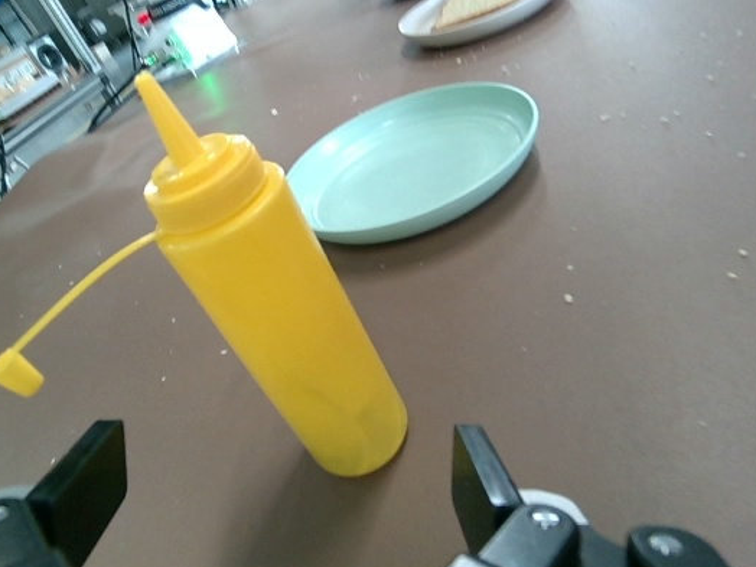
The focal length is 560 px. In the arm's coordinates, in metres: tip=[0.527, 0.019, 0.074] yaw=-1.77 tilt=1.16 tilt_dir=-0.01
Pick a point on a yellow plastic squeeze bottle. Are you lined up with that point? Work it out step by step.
Yellow plastic squeeze bottle: pixel (269, 319)
Spot straight below the gripper: (388, 562)
Offset right in the image ≈ -0.002 m
Offset up in the image ≈ 0.034 m
Image right, in the arm's axes = (cos(yaw), sin(yaw)) = (cos(-1.77), sin(-1.77)) = (-0.198, -0.980)
Image up, in the arm's axes = (-sin(yaw), cos(yaw)) = (0.980, -0.198)
Move = offset right × image right + offset up × image up = -0.002 × (-0.198, -0.980) + 0.034 × (0.980, -0.198) = (0.034, -0.005) m
Target = tip + move = (0.527, 0.019) + (0.034, -0.005) = (0.561, 0.014) m
Length of the move = √(0.034² + (-0.005)²) = 0.034 m
Lined up (within 0.02 m)? 0.034 ≥ 0.02, so no
